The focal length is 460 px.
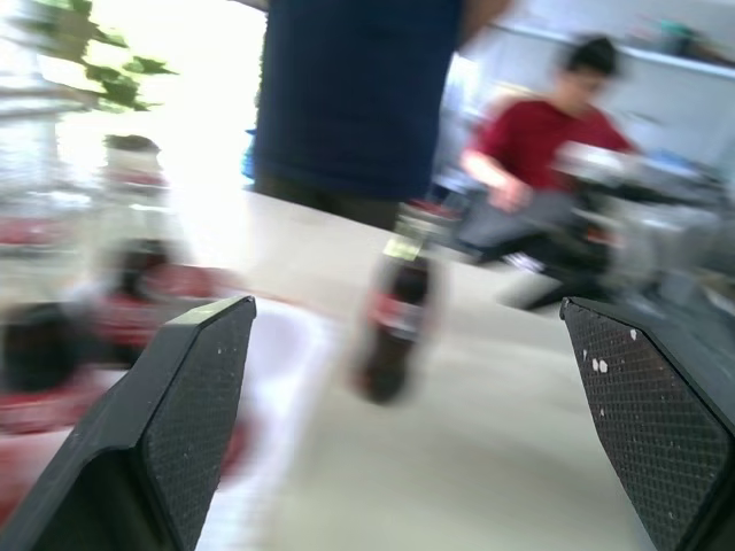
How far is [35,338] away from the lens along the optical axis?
196 millimetres

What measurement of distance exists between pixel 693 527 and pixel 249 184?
0.917m

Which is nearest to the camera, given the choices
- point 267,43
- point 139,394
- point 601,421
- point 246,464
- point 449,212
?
point 139,394

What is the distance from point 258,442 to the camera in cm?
22.0

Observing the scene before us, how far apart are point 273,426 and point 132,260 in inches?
5.04

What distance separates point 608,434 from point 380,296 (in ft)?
0.864

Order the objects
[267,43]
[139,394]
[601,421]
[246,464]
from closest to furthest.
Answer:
[139,394], [601,421], [246,464], [267,43]

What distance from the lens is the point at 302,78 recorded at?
85.5 cm

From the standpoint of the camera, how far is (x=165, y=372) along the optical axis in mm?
65

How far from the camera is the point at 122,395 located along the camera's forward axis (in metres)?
0.062

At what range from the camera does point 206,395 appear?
7.4 cm

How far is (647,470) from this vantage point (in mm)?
72

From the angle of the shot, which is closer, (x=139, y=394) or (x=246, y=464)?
(x=139, y=394)

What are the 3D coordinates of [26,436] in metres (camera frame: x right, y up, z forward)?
(-0.148, -0.069, 0.194)

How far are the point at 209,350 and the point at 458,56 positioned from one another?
0.935m

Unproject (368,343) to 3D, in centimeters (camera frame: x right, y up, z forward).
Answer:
(0.1, -5.3, 36.2)

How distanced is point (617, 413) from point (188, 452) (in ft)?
0.241

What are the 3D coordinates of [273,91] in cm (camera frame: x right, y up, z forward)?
(-17.9, 35.7, 86.5)

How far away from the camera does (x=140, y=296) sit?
267 mm

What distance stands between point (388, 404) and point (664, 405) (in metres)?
0.329

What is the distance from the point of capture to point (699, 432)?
0.061 meters

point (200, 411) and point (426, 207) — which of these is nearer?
point (200, 411)
